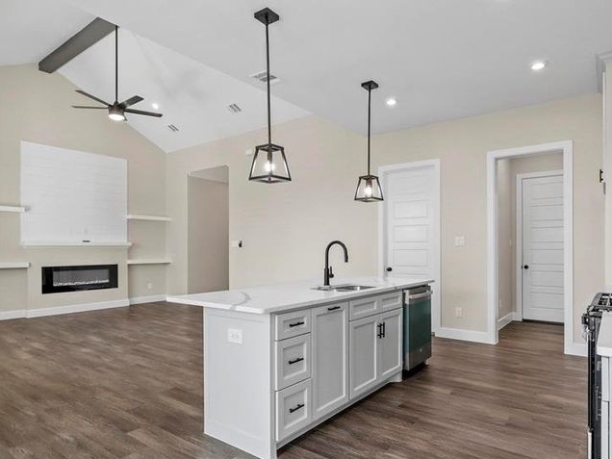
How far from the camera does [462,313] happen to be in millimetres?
5069

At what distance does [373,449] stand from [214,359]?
1.11 m

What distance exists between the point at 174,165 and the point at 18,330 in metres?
4.36

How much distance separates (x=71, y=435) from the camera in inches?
106

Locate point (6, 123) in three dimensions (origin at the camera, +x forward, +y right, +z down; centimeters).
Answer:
(715, -493, -173)

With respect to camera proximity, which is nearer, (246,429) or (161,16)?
(246,429)

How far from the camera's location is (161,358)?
4.48 metres

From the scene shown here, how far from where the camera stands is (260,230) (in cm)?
735

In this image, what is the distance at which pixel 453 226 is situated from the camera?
5.17 metres

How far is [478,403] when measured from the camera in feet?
9.93

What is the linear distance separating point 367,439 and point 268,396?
724mm

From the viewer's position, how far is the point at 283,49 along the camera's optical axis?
3.48 m

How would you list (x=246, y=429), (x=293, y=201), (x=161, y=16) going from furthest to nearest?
(x=293, y=201)
(x=161, y=16)
(x=246, y=429)

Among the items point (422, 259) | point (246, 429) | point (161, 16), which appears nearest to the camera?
point (246, 429)

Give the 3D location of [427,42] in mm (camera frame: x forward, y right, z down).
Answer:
(3306, 975, -1481)

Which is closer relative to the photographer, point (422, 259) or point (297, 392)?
point (297, 392)

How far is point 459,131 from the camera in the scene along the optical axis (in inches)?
203

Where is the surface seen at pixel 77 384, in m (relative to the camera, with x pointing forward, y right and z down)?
(3.68, -1.99, 1.36)

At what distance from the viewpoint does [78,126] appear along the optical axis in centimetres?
796

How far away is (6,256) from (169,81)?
3.95 m

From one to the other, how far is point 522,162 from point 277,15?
4.94 meters

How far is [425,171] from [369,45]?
8.28ft

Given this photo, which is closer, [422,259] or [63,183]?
[422,259]
